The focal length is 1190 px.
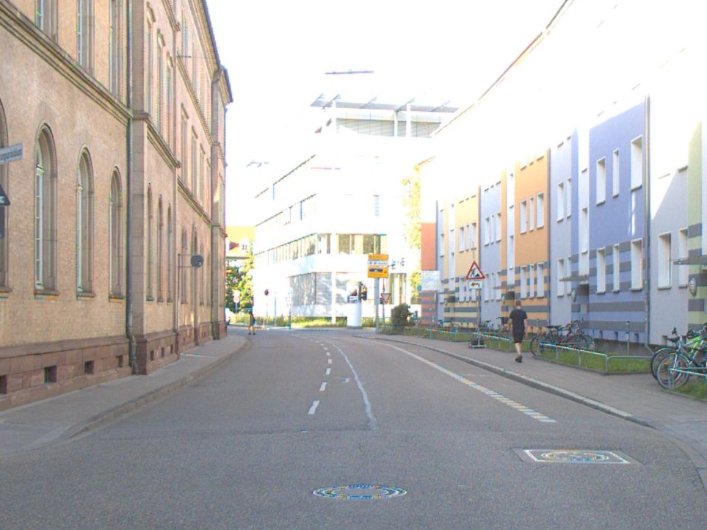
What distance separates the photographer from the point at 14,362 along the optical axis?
61.5 feet

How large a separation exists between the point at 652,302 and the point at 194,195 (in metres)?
25.1

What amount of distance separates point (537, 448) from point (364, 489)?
13.2 ft

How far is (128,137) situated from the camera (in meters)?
28.7

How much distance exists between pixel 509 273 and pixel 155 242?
27.5 m

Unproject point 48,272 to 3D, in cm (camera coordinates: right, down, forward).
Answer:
(-551, 14, 2174)

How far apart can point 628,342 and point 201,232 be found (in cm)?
2779

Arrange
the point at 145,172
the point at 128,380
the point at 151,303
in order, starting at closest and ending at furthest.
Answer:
the point at 128,380, the point at 145,172, the point at 151,303

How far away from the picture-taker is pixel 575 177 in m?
42.3

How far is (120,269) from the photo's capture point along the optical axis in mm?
27933

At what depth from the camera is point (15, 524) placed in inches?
331

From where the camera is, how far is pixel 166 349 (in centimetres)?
3408

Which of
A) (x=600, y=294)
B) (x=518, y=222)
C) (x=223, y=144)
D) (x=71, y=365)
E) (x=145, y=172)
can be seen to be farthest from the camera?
(x=223, y=144)

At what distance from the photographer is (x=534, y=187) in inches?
1976

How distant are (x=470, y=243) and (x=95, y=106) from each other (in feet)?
140

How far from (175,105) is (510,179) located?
22144mm

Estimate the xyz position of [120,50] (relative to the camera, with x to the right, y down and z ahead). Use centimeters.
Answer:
(-542, -477, 2815)

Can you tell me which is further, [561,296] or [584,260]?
[561,296]

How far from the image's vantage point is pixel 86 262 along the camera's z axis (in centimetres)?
2488

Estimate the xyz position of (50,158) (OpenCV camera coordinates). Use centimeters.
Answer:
(-547, -182, 2178)

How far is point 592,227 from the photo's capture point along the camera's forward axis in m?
39.3

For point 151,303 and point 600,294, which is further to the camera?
point 600,294

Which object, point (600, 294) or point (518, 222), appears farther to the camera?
point (518, 222)
